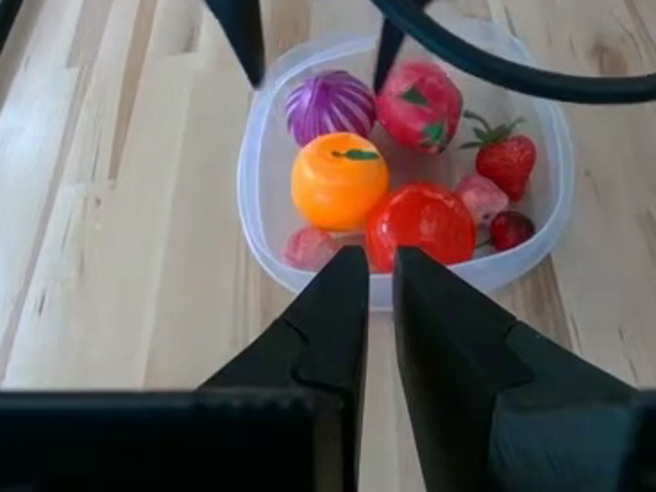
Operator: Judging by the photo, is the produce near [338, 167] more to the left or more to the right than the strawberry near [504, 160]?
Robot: Left.
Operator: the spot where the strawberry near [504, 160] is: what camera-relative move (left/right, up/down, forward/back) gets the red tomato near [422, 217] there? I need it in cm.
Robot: Right by 4.7cm; up by 2.8cm; forward by 2.5cm.
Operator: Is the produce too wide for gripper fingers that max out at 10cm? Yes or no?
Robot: No.
